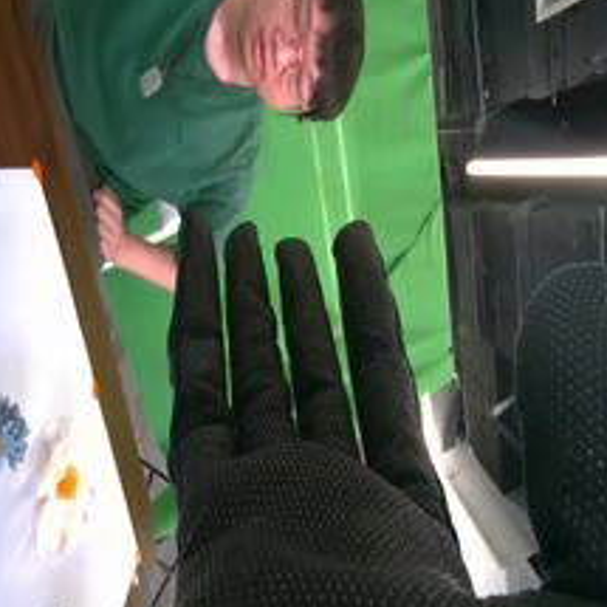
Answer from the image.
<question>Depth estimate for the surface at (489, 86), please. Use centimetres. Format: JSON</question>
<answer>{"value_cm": 209.4}</answer>
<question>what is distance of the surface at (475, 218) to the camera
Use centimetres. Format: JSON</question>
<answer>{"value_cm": 230.5}</answer>
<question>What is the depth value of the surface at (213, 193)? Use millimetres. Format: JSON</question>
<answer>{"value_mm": 794}</answer>
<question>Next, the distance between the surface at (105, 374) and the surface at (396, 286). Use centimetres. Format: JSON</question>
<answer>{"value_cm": 117.9}</answer>
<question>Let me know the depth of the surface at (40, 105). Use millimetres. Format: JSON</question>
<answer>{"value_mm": 371}</answer>
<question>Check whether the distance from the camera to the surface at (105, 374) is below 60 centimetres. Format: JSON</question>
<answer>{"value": true}</answer>
